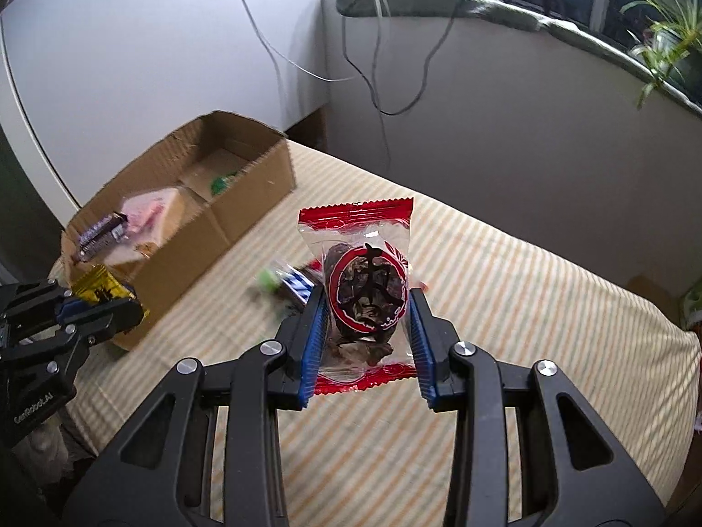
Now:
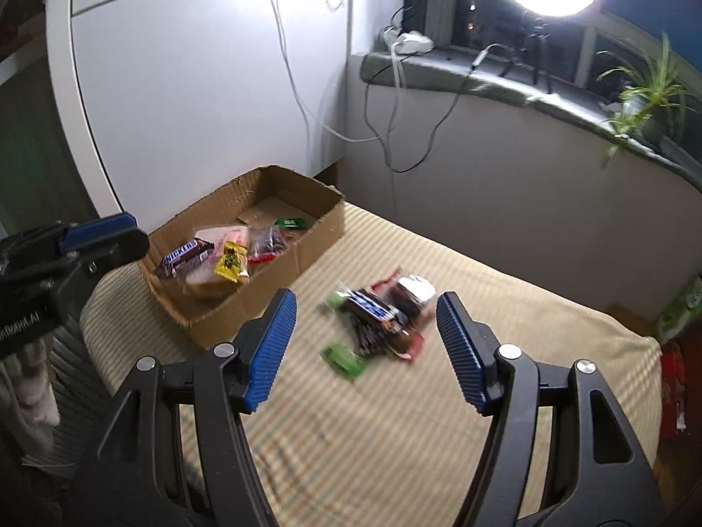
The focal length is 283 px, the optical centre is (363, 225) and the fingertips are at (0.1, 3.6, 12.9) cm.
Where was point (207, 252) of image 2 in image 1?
[121, 227]
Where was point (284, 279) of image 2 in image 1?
[205, 253]
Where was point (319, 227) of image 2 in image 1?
[245, 180]
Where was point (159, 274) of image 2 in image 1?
[76, 258]
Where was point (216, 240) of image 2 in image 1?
[137, 210]
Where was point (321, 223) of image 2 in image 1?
[247, 174]
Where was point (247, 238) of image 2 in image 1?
[175, 203]
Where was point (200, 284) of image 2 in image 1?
[114, 266]
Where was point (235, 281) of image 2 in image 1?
[142, 261]
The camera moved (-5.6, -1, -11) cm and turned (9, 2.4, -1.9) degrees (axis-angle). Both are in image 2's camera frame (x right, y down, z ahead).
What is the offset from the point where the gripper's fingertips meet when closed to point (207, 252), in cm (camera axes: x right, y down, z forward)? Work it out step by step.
In image 1: (121, 227)
Lens distortion: too large to triangulate
Estimated depth ≈ 29.6 cm
Right of the camera ≈ -18.5 cm
Down from the camera ≈ 3.3 cm
From the fingertips = (right, down, depth) − fingertips = (-18.5, 3.3, 29.6) − (0.1, 3.6, 12.9) = (-18.6, -0.3, 16.7) cm
Between the fingers? no
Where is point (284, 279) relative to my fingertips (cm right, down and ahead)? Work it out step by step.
In image 1: (205, 253)
Lens distortion: too large to triangulate
Estimated depth ≈ 31.5 cm
Right of the camera ≈ -9.2 cm
Down from the camera ≈ 6.3 cm
From the fingertips = (right, down, depth) − fingertips = (-9.2, 6.3, 31.5) − (0.1, 3.6, 12.9) = (-9.3, 2.7, 18.6) cm
Between the fingers? no
